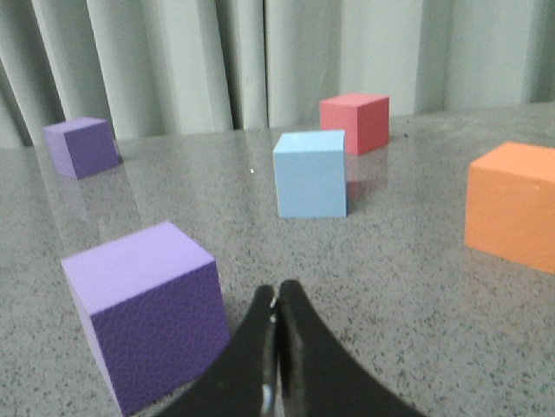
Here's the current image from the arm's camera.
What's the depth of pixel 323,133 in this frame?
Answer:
40.1 centimeters.
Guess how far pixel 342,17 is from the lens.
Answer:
It's 66.3 centimeters away.
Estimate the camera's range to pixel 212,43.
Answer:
Looks like 64.4 centimeters.
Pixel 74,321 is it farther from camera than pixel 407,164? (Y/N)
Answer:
N.
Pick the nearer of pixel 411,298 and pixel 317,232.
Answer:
That would be pixel 411,298.
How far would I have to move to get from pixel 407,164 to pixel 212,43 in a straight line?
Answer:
35.3 centimeters or so.
